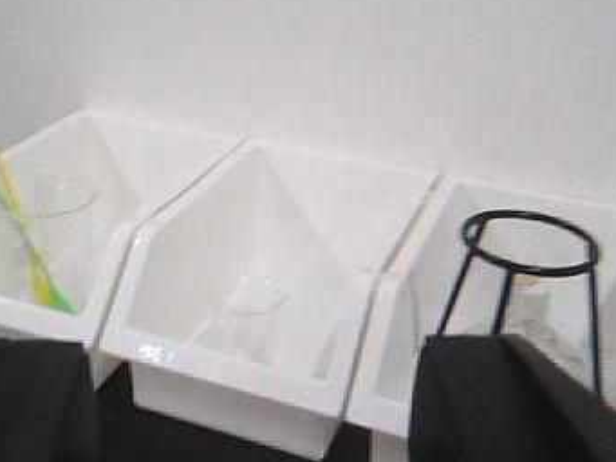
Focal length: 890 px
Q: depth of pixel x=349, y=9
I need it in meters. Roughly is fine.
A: Around 0.65 meters.
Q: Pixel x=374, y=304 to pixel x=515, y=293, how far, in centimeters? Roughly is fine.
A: Straight line: 9 centimeters.
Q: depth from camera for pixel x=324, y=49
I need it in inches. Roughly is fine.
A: Depth: 27 inches.
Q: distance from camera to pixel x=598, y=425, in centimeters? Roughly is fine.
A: Around 9 centimeters.
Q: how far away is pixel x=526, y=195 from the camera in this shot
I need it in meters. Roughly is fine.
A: Looks like 0.66 meters.
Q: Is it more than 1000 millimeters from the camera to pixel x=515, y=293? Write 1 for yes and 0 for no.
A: 0
